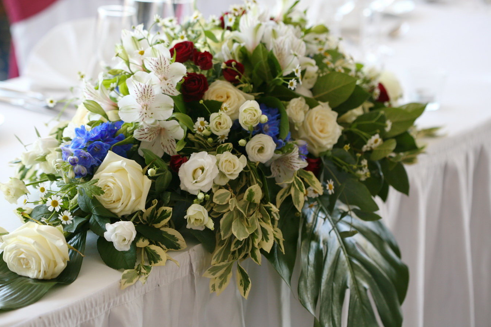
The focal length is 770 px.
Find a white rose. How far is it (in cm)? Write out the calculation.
Position in the image: (35, 251)
Opposite edges: (1, 245), (68, 257)
Apparent size = √((68 − 1)² + (257 − 245)²) = 68 px
Real size ≈ 6.2 cm
Depth = focal length × real size ÷ apparent size = 770 × 6.2 ÷ 68 = 70.2 cm
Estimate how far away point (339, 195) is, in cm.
86.8
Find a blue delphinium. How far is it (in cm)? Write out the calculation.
Position in the image: (93, 147)
Opposite edges: (67, 161), (122, 123)
Apparent size = √((122 − 67)² + (161 − 123)²) = 67 px
Real size ≈ 6.7 cm
Depth = focal length × real size ÷ apparent size = 770 × 6.7 ÷ 67 = 77.0 cm
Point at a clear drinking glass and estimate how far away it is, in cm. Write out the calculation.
Position in the image: (112, 30)
Opposite edges: (100, 66), (120, 5)
Apparent size = √((120 − 100)² + (66 − 5)²) = 64 px
Real size ≈ 8.5 cm
Depth = focal length × real size ÷ apparent size = 770 × 8.5 ÷ 64 = 102.3 cm
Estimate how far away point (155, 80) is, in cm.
76.4
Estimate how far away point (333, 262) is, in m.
0.840
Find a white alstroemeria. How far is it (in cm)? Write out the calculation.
Position in the image: (144, 103)
Opposite edges: (122, 97), (172, 110)
Apparent size = √((172 − 122)² + (110 − 97)²) = 52 px
Real size ≈ 5.1 cm
Depth = focal length × real size ÷ apparent size = 770 × 5.1 ÷ 52 = 75.5 cm
